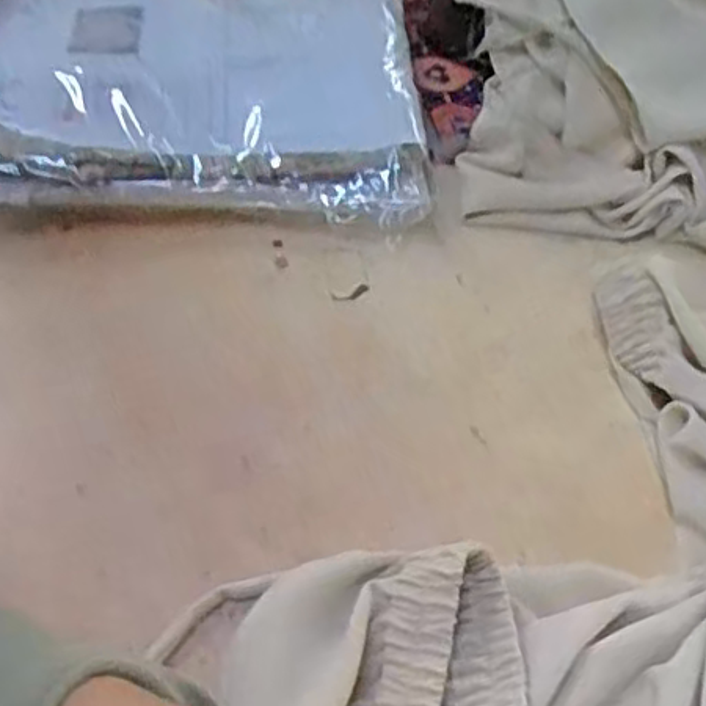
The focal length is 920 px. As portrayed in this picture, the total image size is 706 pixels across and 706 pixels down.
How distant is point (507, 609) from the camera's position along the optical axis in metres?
0.380

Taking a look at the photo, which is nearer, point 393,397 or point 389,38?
point 393,397

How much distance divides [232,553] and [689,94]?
1.364ft

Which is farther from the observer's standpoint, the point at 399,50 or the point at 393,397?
the point at 399,50

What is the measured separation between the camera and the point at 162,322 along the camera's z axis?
544 millimetres

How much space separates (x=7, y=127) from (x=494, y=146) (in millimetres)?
301

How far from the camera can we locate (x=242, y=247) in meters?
0.561

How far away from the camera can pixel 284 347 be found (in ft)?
1.701

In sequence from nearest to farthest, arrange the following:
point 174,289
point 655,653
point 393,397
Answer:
1. point 655,653
2. point 393,397
3. point 174,289

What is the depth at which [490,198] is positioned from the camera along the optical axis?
58.4 cm

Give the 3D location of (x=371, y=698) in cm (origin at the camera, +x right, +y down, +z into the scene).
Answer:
(0.7, 13.7, 35.8)

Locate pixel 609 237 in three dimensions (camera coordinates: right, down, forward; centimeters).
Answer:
(15.7, -7.1, 57.4)

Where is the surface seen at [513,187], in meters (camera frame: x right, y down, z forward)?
(0.101, -0.104, 0.586)

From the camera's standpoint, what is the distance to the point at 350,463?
1.548 ft

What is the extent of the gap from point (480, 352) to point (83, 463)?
0.728 ft

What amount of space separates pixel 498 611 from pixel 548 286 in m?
0.234

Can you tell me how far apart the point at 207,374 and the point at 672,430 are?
0.791 ft

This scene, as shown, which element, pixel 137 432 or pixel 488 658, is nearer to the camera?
pixel 488 658

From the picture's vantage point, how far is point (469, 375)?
0.504 m

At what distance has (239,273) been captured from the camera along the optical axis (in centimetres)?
55.7

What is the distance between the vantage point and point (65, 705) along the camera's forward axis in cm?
21.0

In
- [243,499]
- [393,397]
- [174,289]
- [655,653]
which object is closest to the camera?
[655,653]

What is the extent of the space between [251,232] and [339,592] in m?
0.254
